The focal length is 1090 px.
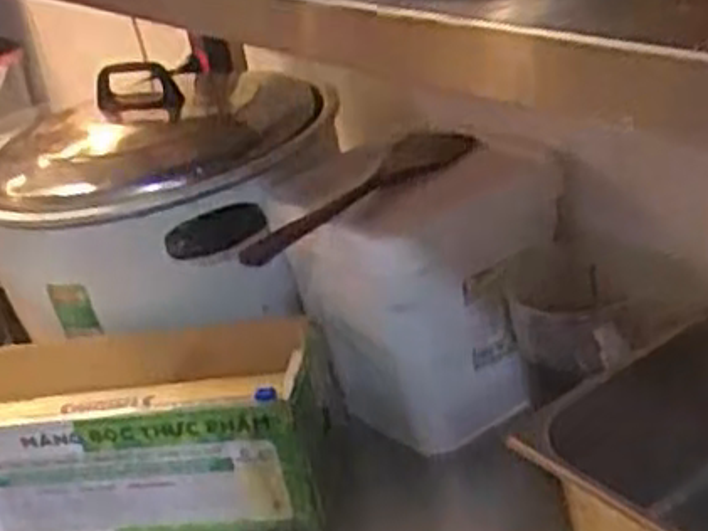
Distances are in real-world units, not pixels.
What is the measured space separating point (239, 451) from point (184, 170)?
315 millimetres

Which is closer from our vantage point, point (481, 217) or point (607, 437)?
point (607, 437)

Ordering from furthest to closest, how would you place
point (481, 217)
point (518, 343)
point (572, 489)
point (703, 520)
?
point (481, 217) > point (518, 343) > point (703, 520) > point (572, 489)

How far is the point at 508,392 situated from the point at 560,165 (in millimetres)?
222

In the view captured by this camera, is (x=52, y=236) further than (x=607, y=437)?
Yes

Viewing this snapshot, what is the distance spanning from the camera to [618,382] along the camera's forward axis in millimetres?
887

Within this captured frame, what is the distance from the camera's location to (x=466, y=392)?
3.503 ft

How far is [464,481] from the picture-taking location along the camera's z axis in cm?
112.3

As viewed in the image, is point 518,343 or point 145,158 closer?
point 518,343

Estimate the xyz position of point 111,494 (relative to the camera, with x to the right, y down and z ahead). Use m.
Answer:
(-0.222, 0.210, 0.997)

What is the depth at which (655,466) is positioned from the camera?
3.195 ft

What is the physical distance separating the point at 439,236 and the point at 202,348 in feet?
0.899

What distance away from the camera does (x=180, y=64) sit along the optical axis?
5.057ft

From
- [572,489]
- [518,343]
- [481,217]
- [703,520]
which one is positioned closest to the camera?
[572,489]

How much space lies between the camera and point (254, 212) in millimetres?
1078

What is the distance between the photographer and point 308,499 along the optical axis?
101.5cm

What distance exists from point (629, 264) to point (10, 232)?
2.078ft

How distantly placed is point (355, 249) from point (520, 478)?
0.305 meters

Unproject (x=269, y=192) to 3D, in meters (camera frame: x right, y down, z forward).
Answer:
(-0.082, -0.072, 1.073)

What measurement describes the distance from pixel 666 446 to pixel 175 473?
436 mm

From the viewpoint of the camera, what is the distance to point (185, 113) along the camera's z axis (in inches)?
48.51

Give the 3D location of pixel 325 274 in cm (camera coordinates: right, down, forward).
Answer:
(-2.6, 0.9, 101.1)

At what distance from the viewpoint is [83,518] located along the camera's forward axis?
101.6 centimetres
